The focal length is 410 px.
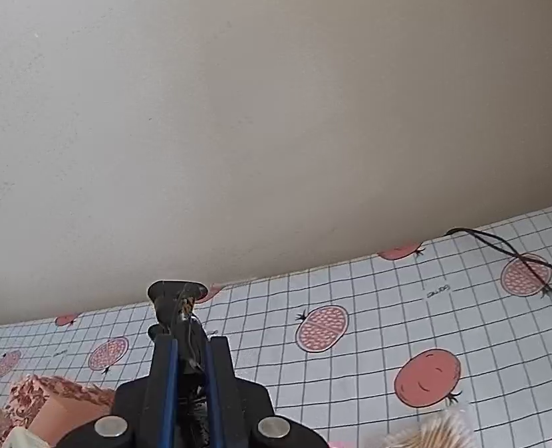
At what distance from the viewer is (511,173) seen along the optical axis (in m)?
0.53

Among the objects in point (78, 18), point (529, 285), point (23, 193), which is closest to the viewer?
point (529, 285)

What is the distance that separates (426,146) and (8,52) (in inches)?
24.00

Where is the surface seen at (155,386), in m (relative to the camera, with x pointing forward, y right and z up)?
(0.086, -0.027, -0.038)

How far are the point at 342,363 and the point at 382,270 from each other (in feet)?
0.48

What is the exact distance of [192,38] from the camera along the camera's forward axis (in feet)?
1.51

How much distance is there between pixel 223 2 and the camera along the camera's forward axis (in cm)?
43.4

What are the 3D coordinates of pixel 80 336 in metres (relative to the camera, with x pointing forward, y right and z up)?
(0.607, -0.324, -0.191)

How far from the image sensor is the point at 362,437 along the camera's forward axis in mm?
344

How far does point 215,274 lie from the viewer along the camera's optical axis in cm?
66.6

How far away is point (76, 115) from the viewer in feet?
1.72

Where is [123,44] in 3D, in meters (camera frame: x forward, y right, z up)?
(0.465, -0.188, 0.238)

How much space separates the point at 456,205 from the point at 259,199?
0.29 m

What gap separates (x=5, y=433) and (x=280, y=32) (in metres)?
0.57

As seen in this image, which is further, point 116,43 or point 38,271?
point 38,271

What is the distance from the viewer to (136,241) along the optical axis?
25.17 inches

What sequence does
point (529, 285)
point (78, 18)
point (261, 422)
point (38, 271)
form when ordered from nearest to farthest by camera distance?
point (261, 422) < point (529, 285) < point (78, 18) < point (38, 271)

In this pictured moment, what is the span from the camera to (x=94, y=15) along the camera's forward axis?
0.44 m

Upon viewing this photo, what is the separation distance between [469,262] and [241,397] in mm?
460

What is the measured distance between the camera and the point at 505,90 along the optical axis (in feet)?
1.52

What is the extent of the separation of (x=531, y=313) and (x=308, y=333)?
26.7 centimetres

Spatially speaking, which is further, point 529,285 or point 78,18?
point 78,18

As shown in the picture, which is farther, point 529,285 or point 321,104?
point 321,104
